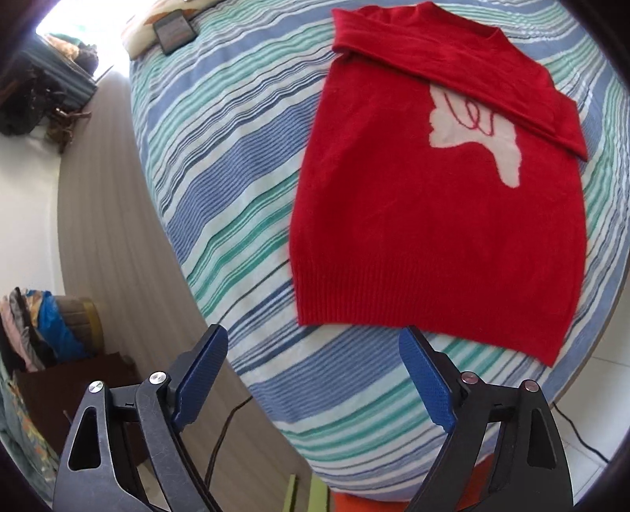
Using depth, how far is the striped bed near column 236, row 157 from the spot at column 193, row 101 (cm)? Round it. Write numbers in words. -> Thirteen centimetres.
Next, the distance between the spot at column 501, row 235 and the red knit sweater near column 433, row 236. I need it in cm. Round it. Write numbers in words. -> Seven centimetres.
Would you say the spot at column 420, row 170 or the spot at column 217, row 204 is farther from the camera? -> The spot at column 217, row 204.
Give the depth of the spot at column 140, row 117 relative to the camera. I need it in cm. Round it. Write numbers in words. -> Twenty-nine centimetres.
